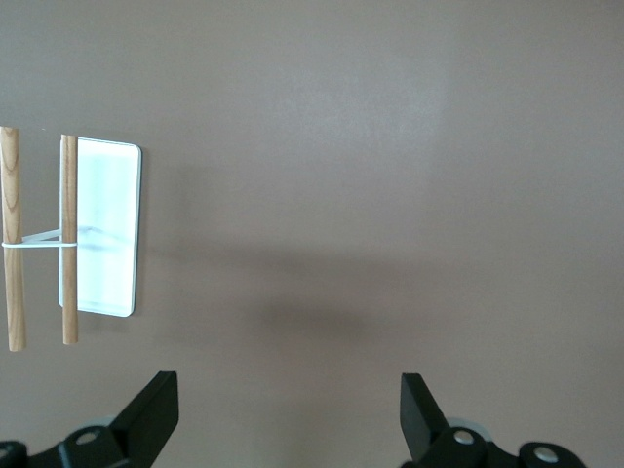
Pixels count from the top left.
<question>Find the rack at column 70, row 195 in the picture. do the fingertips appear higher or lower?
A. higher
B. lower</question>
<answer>B</answer>
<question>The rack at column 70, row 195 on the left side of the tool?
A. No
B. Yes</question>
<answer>B</answer>
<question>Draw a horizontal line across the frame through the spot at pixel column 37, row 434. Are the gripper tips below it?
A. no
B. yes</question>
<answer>A</answer>
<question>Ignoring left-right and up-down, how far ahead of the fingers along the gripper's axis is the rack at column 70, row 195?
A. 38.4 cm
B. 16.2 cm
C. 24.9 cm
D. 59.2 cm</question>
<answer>C</answer>
